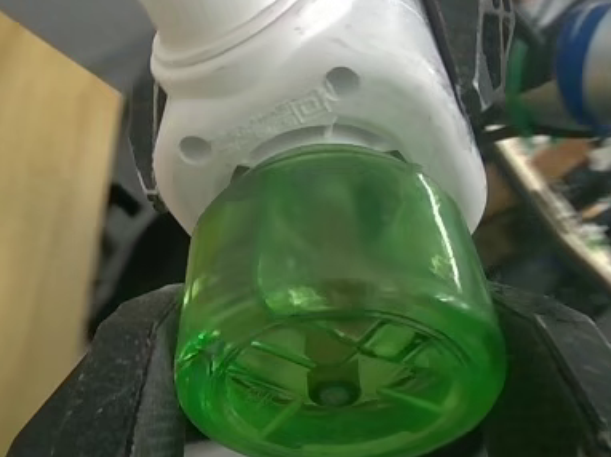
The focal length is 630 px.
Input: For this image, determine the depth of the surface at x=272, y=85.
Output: about 9 centimetres
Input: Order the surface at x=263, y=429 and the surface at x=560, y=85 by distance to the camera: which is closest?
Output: the surface at x=263, y=429
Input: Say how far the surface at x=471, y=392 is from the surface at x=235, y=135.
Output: about 5 centimetres
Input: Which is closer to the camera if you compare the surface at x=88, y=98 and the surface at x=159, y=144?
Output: the surface at x=159, y=144
